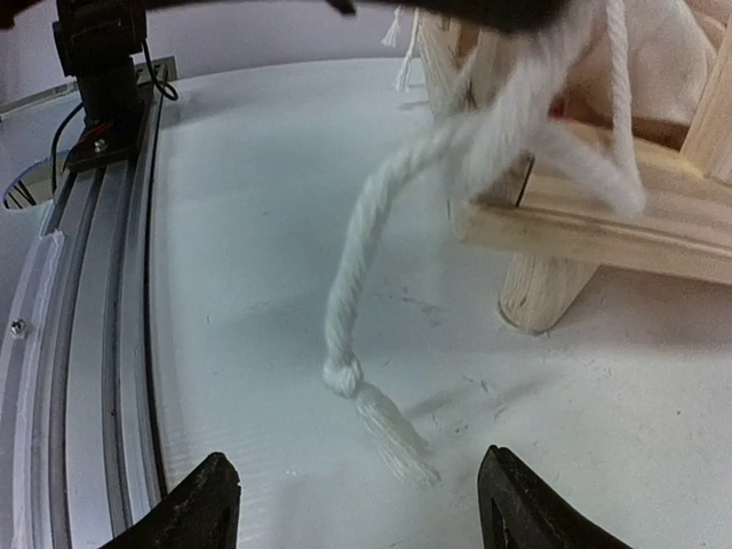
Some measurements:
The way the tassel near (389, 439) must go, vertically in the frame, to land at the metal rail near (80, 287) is up.
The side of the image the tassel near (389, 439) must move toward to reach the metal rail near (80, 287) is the left.
